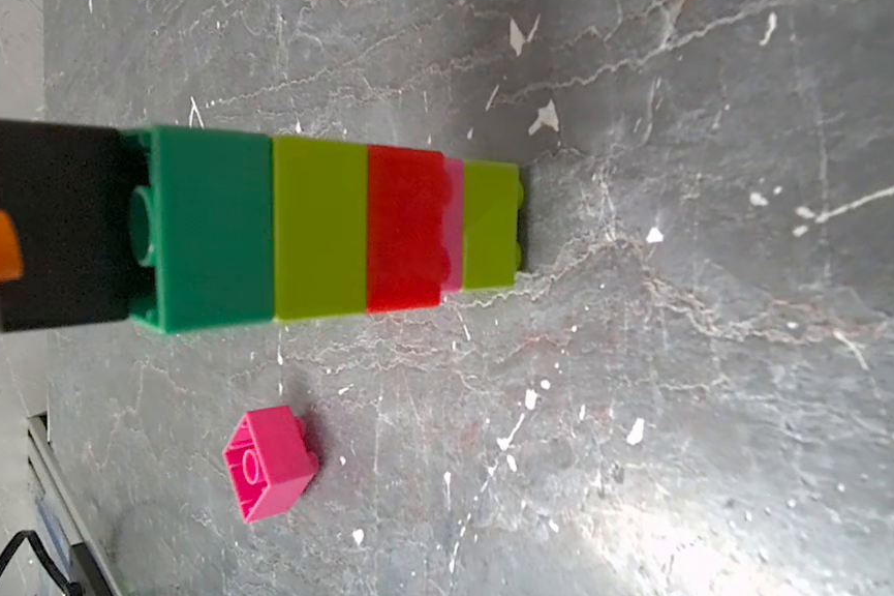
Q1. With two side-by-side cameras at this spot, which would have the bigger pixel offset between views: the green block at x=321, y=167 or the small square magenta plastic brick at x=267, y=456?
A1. the green block

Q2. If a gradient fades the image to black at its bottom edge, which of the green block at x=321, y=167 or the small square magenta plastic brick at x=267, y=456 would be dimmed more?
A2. the small square magenta plastic brick

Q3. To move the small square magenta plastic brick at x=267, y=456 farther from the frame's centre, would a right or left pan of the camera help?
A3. right

